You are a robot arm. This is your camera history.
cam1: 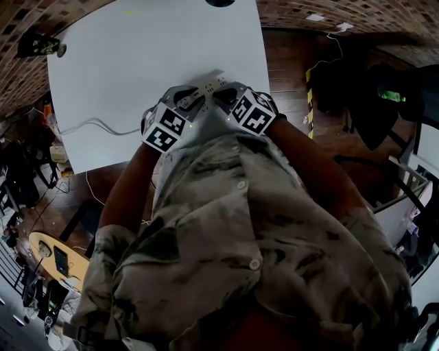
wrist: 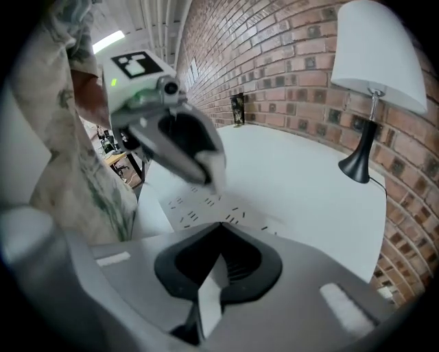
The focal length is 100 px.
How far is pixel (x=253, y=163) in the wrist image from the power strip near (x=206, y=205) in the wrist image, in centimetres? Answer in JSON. {"result_cm": 15.2}
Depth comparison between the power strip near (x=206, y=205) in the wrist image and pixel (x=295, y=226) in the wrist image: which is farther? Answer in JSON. {"result": "power strip near (x=206, y=205) in the wrist image"}
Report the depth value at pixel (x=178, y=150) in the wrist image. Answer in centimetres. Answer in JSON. {"result_cm": 8.9}
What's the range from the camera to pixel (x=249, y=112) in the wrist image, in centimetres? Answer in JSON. {"result_cm": 62.7}
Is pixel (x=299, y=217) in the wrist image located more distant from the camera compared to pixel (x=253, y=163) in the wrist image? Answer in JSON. {"result": false}
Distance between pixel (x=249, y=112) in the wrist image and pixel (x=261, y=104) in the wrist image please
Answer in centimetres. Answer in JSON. {"result_cm": 12.9}
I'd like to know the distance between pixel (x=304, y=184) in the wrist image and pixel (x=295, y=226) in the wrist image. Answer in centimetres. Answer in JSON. {"result_cm": 8.5}
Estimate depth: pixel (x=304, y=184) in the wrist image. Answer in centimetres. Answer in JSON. {"result_cm": 15.3}
